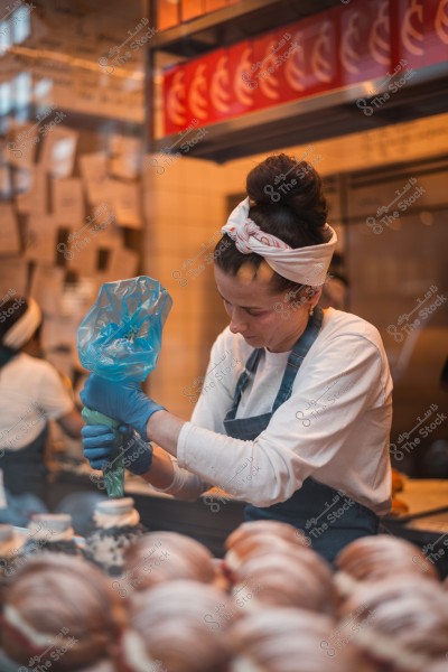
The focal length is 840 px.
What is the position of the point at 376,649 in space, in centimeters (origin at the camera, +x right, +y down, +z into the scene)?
(16, 34, 90)

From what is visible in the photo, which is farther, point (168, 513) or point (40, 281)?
point (40, 281)

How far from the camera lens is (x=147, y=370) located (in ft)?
5.55

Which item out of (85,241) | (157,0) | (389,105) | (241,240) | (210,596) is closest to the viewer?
(210,596)

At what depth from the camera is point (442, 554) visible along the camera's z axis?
2.45 m

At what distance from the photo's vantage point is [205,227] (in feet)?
16.7

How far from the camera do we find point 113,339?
66.1 inches

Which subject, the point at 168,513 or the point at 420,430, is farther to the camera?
the point at 420,430

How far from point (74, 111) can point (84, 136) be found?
153mm

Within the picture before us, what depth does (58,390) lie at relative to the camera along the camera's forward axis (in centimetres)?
363

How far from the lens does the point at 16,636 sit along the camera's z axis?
102cm

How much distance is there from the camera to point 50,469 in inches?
163

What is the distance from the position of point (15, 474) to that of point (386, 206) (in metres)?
2.18

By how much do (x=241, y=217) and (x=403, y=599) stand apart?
100 cm

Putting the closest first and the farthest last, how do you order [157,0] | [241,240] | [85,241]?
[241,240], [157,0], [85,241]

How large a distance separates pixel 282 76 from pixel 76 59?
2148 mm

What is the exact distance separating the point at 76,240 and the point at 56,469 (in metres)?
1.49

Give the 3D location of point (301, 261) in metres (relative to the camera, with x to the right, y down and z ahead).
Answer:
(0.16, -0.15, 1.72)

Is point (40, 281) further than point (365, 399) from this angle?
Yes

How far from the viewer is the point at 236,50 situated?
3.25m

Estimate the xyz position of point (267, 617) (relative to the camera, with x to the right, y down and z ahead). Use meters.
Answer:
(0.05, 0.30, 0.89)

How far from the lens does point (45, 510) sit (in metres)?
3.46

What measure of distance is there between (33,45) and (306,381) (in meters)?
3.73
